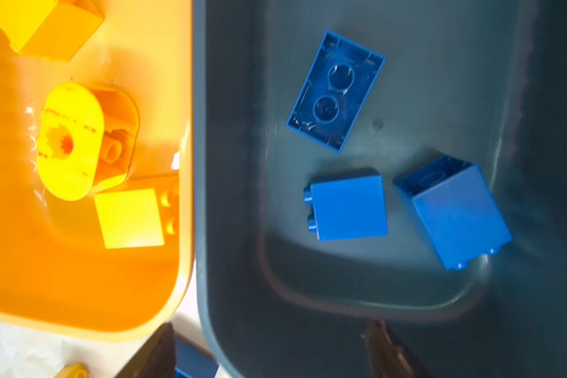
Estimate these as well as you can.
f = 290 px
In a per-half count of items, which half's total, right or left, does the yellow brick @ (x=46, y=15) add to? left
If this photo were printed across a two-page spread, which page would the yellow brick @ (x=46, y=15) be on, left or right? left
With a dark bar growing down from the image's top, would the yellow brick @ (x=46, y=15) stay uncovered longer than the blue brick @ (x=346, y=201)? no
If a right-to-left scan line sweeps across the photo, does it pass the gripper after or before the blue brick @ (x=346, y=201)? after
